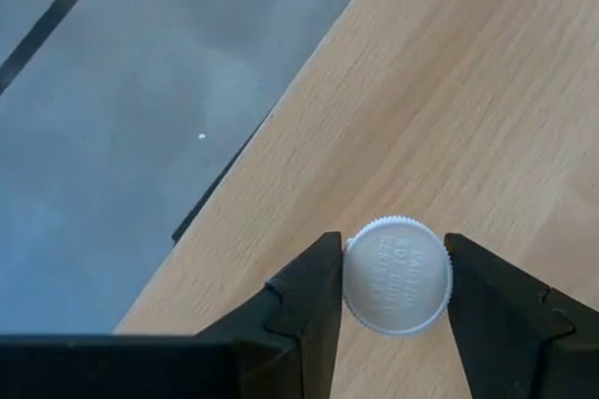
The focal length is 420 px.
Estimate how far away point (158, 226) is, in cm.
106.2
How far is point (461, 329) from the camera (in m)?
0.092
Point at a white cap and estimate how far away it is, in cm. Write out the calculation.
Location: (396, 274)
Opposite edges: (398, 217), (398, 335)
Span in pixels = 335 − 217 = 118 px
Real span ≈ 2.7 cm
Distance from the camera = focal length × real span ÷ span in pixels = 420 × 2.7 ÷ 118 = 9.6 cm
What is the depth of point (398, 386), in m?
0.150
